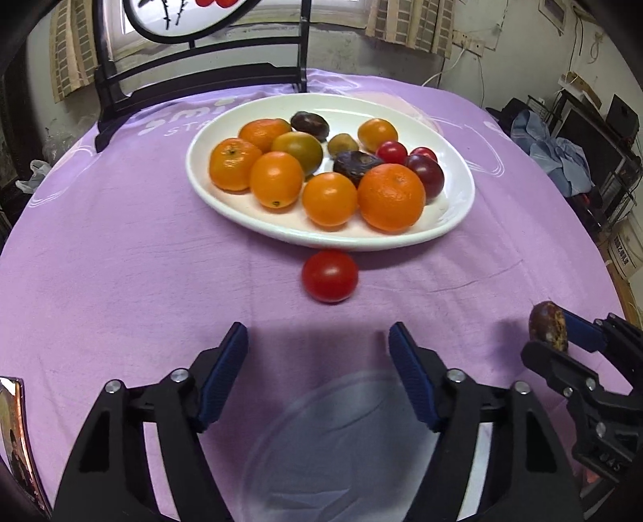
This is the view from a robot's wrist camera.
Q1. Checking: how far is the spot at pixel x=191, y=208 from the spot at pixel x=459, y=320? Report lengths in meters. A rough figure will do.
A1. ~0.21 meters

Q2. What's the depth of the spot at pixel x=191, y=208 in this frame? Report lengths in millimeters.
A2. ~175 millimeters

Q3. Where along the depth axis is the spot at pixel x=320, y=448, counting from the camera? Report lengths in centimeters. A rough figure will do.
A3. ~10 centimeters

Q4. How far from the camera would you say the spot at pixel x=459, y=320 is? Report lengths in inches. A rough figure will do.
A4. ~6 inches

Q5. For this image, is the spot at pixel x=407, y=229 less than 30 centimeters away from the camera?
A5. yes

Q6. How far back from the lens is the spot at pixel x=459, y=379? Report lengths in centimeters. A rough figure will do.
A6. ~7 centimeters

